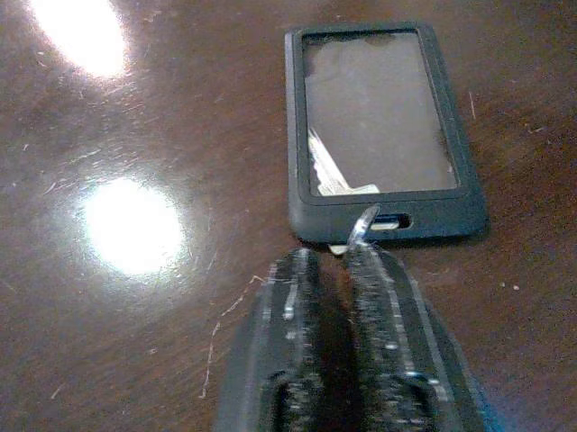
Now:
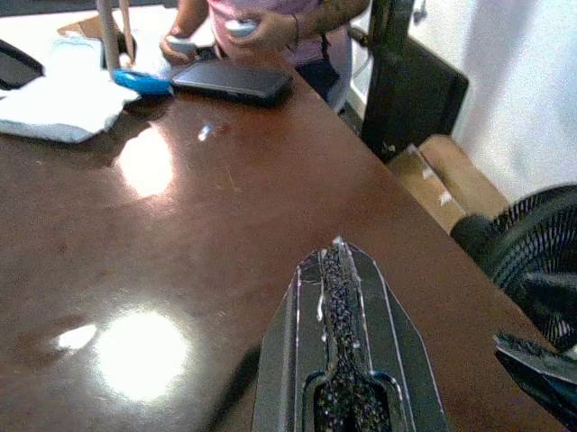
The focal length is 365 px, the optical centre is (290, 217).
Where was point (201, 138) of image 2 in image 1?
out of view
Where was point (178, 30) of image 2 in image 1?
out of view
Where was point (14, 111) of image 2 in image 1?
out of view
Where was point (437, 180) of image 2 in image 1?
out of view
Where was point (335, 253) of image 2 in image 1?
on the gripper
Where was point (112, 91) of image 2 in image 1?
out of view
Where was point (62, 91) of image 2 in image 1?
out of view
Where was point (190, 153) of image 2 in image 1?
out of view
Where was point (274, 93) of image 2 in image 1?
out of view
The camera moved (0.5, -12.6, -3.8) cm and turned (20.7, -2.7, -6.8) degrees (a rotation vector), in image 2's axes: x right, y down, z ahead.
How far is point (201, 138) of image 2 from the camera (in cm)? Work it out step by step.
Same point in image 1: out of view, so can't triangulate
Depth ≈ 40.4 cm
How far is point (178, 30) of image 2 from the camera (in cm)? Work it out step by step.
Same point in image 1: out of view, so can't triangulate
Depth ≈ 83.4 cm
